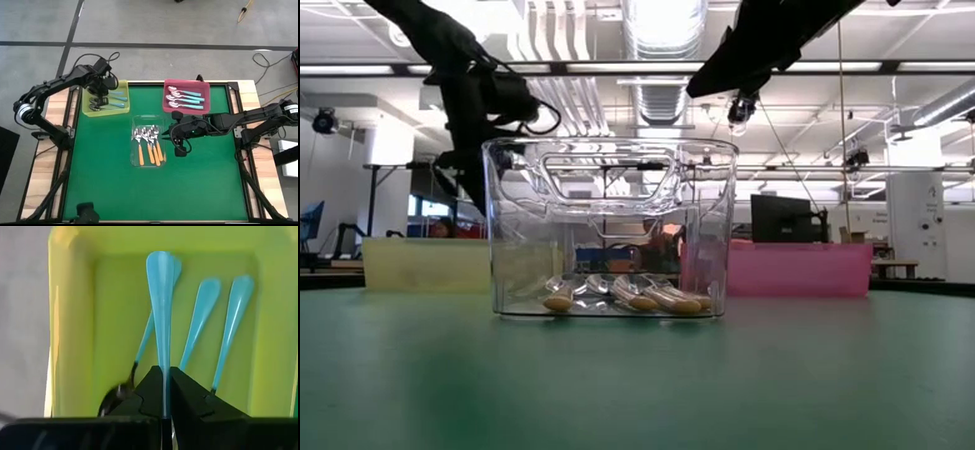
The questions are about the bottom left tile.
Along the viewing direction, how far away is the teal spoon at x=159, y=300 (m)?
Measured from the camera, the teal spoon at x=159, y=300 is 0.124 m away.
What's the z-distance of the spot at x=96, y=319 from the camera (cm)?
From the lens, the spot at x=96, y=319 is about 22.1 cm away.
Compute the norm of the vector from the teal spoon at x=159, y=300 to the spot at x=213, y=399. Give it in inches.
The distance from the teal spoon at x=159, y=300 to the spot at x=213, y=399 is 2.9 in.
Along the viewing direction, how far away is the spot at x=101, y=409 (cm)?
From where the picture was taken, the spot at x=101, y=409 is about 21.9 cm away.
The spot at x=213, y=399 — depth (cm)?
Seen from the camera, the spot at x=213, y=399 lies at a depth of 6.8 cm.
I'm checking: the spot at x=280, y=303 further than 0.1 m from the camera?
Yes
